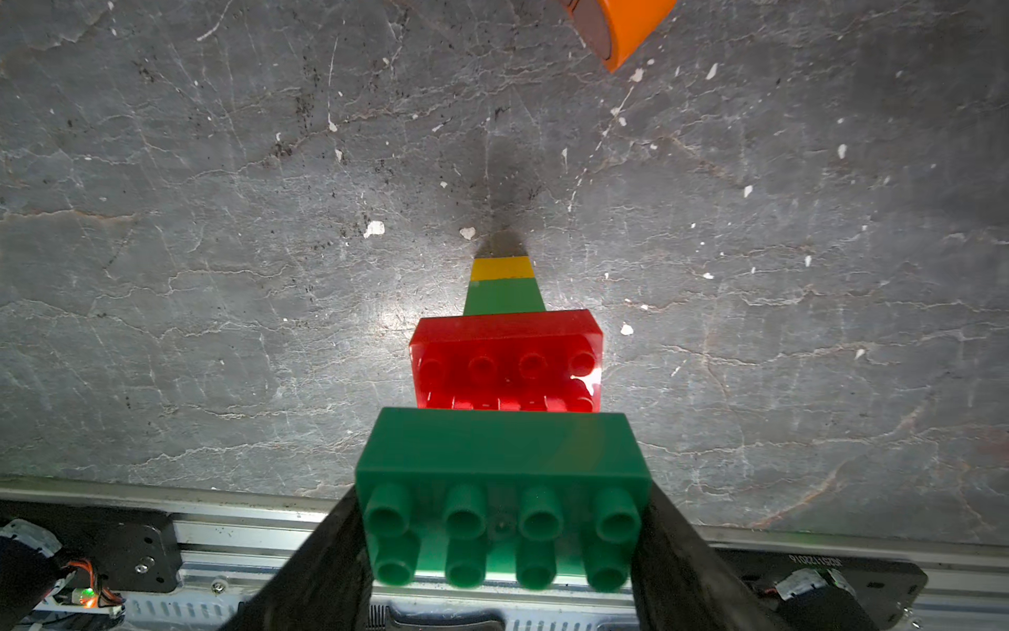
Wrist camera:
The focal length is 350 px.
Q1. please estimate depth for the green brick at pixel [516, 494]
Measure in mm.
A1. 75 mm.

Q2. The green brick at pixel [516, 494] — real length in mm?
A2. 62 mm.

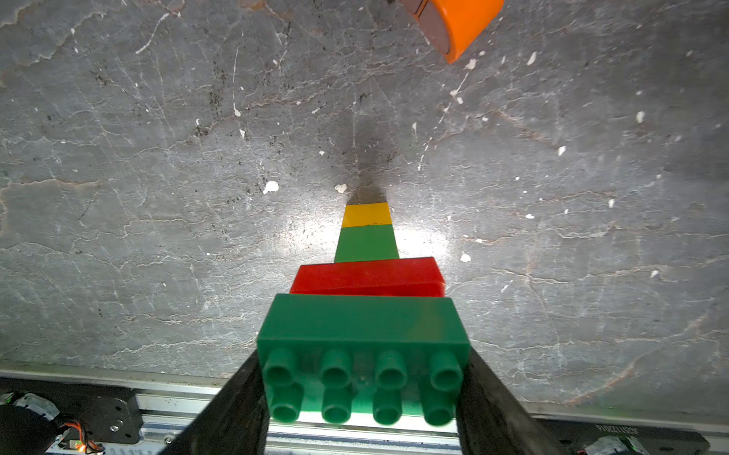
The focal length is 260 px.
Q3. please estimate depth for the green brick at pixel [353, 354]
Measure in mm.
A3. 75 mm.

